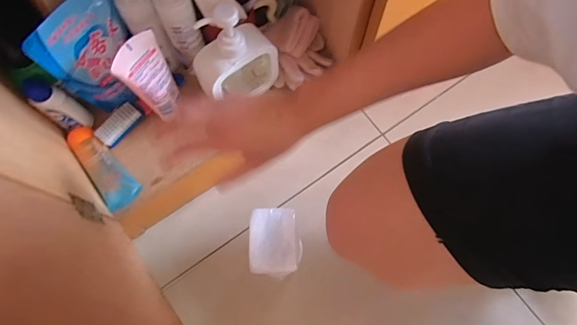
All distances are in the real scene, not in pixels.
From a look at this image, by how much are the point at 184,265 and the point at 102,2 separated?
441 millimetres

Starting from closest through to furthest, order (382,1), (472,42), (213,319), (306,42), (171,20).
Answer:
(472,42) → (382,1) → (171,20) → (306,42) → (213,319)

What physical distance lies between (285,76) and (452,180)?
30.8 cm

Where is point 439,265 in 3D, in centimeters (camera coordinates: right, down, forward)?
(16.5, 11.2, 39.0)

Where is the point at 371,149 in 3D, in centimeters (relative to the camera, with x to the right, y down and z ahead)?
(16.1, -2.5, 70.0)

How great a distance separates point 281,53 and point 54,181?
1.177 ft

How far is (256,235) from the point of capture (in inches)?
17.64

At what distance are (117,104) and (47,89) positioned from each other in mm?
92

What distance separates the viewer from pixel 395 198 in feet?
1.37

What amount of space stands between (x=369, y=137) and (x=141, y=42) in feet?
1.43

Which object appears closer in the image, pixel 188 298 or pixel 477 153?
pixel 477 153

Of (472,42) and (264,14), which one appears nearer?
(472,42)

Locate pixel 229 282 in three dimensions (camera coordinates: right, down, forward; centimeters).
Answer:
(-10.7, 21.8, 66.7)

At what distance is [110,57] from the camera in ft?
1.63

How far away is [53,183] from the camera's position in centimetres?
40.4

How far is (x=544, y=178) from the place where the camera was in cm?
35.5

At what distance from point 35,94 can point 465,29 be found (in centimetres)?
50.5

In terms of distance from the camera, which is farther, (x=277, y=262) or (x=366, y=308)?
(x=366, y=308)

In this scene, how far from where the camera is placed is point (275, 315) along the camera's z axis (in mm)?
653

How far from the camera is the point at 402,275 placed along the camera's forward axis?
0.42m

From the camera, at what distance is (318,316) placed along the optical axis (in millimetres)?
658

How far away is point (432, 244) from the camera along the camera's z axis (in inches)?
15.08

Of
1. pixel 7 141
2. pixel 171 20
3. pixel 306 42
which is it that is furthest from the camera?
pixel 306 42
